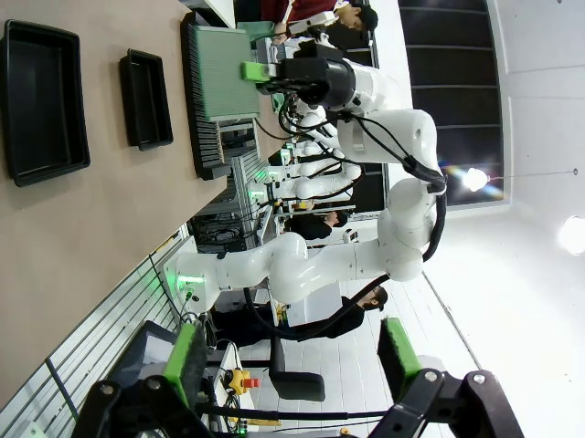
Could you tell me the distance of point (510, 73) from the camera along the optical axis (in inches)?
157.39

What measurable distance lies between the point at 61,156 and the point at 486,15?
605.3 centimetres

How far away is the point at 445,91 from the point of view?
4.548 meters

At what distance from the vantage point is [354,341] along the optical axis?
286.0 centimetres

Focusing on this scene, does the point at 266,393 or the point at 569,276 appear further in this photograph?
the point at 569,276

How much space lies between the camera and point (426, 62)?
4.439m

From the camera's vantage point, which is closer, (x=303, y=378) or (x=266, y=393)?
(x=303, y=378)

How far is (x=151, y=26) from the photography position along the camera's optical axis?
1.944 feet

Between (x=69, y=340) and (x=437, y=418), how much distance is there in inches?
23.64

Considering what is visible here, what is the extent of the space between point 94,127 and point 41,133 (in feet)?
0.396

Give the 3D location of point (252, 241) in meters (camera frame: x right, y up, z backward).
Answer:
(-0.250, -0.111, -2.069)

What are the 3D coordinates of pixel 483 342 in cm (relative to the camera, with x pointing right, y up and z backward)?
(176.2, -110.0, -255.9)

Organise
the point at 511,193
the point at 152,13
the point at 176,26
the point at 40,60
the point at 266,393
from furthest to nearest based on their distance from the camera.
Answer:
the point at 511,193
the point at 266,393
the point at 176,26
the point at 152,13
the point at 40,60

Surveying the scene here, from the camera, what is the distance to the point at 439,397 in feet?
0.298

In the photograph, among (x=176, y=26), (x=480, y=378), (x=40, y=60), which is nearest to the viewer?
(x=480, y=378)

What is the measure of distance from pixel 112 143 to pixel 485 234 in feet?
15.749

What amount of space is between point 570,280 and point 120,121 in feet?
13.941

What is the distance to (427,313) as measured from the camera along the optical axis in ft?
10.271

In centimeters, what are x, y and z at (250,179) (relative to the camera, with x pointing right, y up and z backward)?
(-25.7, 27.7, -202.8)

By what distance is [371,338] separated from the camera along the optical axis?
283.9 centimetres

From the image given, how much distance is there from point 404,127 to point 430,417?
1.576 ft

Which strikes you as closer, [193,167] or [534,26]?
[193,167]

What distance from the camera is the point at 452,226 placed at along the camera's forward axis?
4.573 m
